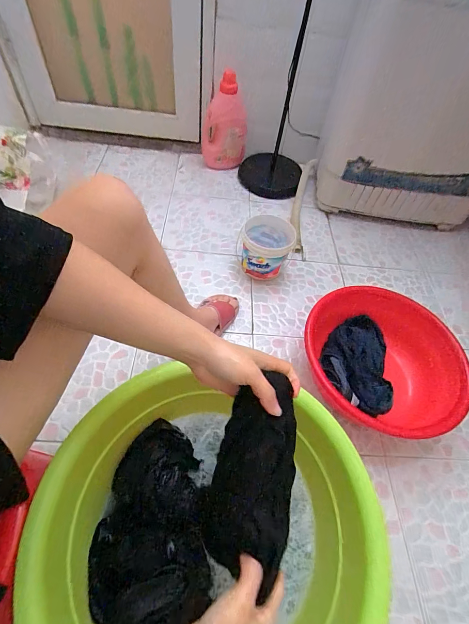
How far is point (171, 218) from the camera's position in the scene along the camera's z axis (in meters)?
1.083

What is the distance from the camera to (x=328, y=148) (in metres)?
1.159

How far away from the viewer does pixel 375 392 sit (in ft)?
2.300

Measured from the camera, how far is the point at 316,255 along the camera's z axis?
105.0 centimetres

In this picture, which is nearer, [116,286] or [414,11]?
[116,286]

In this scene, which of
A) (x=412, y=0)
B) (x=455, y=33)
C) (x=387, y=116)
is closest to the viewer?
(x=412, y=0)

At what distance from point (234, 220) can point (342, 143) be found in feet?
1.548

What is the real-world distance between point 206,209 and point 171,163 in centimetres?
23.2

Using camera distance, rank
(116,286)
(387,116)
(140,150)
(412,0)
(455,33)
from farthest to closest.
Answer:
1. (140,150)
2. (387,116)
3. (455,33)
4. (412,0)
5. (116,286)

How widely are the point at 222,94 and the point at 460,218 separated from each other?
914 mm

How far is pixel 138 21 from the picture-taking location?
85.0cm

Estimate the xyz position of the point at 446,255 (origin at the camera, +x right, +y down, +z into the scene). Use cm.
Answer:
(70.4, -18.8, 105.9)

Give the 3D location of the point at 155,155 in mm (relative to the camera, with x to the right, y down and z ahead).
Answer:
(-301, -596, 1213)

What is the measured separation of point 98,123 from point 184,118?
12.71 inches

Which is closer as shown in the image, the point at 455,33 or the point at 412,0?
the point at 412,0

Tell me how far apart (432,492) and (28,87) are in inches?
64.19

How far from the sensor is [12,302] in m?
0.314

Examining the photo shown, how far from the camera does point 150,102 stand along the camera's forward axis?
3.640 feet

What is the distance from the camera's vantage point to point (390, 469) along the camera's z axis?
68.8 centimetres

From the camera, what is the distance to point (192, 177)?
4.000 feet

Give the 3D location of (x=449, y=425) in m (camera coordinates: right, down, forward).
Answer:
(0.416, 0.219, 0.617)

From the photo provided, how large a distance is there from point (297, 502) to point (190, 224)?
871mm

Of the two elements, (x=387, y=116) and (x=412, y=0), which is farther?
(x=387, y=116)
